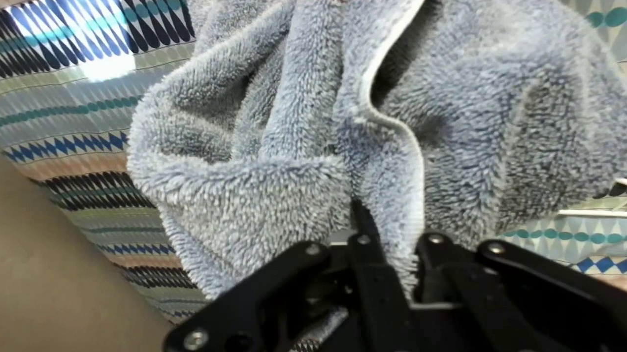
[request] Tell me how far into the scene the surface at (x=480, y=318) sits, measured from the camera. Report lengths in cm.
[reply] The surface at (x=480, y=318) lies at roughly 8.1 cm from the camera.
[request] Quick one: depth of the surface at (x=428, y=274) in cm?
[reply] Seen from the camera, the surface at (x=428, y=274) lies at a depth of 11.2 cm.
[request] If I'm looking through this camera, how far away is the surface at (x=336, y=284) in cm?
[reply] From where the picture was taken, the surface at (x=336, y=284) is about 12.2 cm away.
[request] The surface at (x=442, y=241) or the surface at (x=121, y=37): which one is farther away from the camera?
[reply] Between the surface at (x=442, y=241) and the surface at (x=121, y=37), the greater distance from the camera belongs to the surface at (x=121, y=37).
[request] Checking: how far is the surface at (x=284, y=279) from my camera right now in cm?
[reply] In this image, the depth of the surface at (x=284, y=279) is roughly 10.4 cm.
